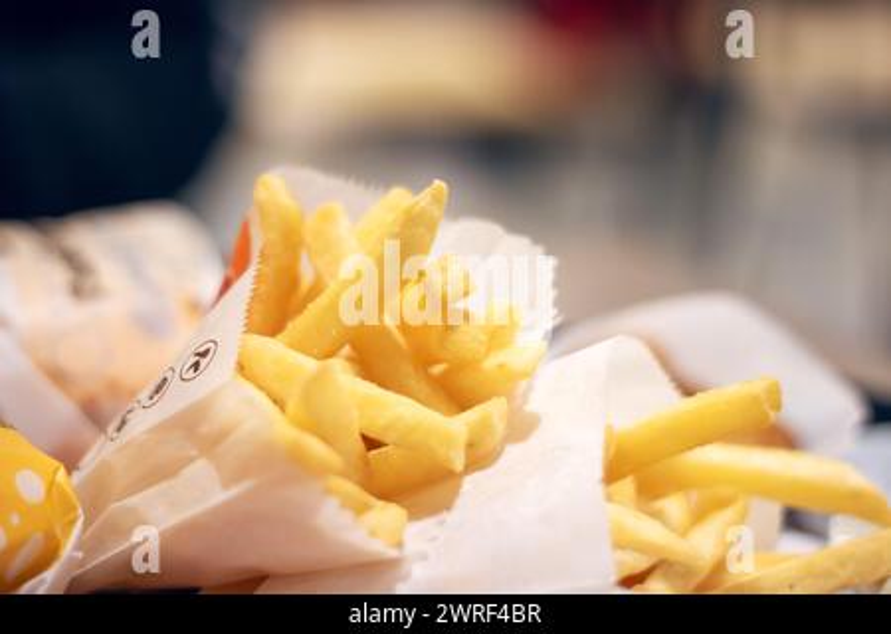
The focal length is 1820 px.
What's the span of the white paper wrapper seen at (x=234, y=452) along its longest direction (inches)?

5.0 inches

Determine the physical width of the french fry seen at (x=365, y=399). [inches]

0.4 inches

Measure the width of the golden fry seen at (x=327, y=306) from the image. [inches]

0.5 inches

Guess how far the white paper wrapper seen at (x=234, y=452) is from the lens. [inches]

16.6 inches

